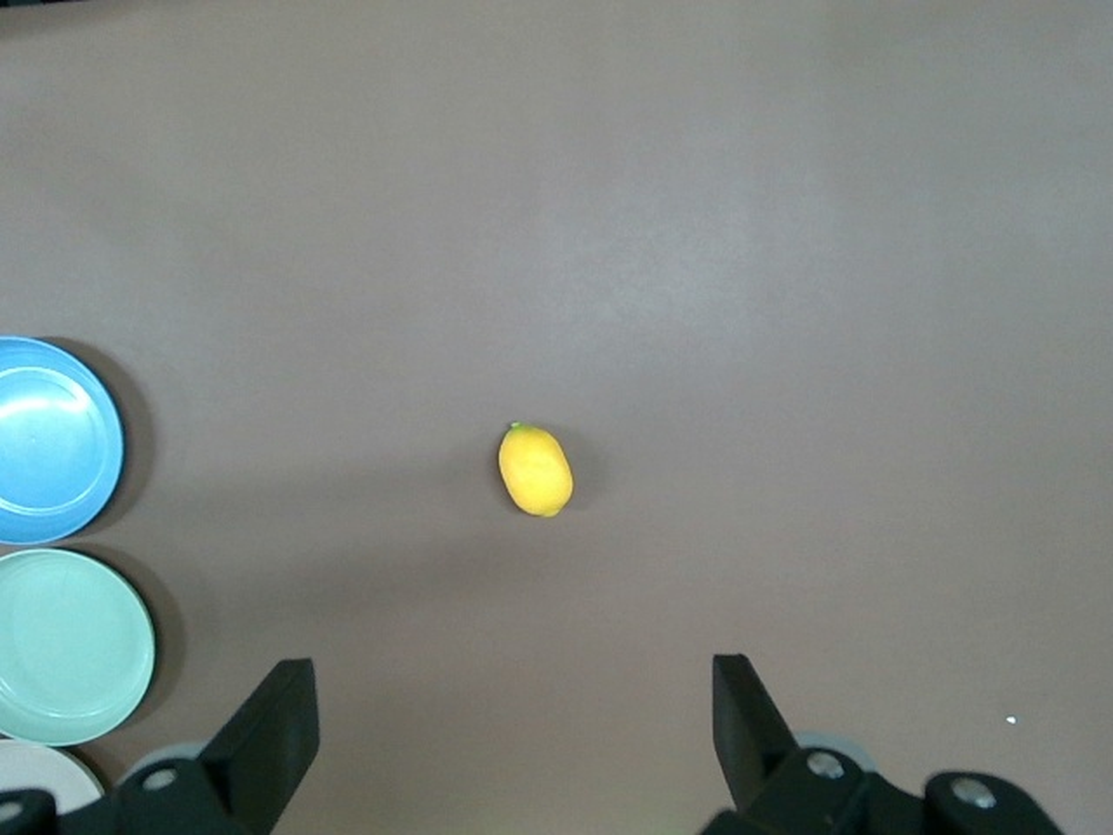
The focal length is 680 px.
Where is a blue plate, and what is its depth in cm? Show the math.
Position in the image: (59, 421)
Endpoints: (61, 350), (61, 538)
Apparent size = 538 - 350 = 188 px
Real size: about 18.0 cm
Distance = focal length * real size / apparent size = 680 * 18.0 / 188 = 65.1 cm
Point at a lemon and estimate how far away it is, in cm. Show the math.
Position in the image: (534, 468)
Endpoints: (516, 423), (553, 515)
Apparent size = sqrt((553 - 516)^2 + (515 - 423)^2) = 99 px
Real size: about 9.0 cm
Distance = focal length * real size / apparent size = 680 * 9.0 / 99 = 61.8 cm
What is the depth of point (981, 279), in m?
0.637
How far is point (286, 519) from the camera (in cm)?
66.1
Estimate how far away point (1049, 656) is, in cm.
67.8
